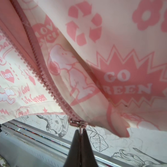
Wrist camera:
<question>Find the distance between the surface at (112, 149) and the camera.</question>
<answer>14.8 centimetres</answer>
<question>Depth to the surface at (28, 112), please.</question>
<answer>15.7 centimetres</answer>
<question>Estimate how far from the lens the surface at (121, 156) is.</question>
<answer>14.7 centimetres</answer>
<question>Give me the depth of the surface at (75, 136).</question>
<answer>8.3 centimetres</answer>
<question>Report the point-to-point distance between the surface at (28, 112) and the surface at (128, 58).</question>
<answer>16.6 centimetres</answer>
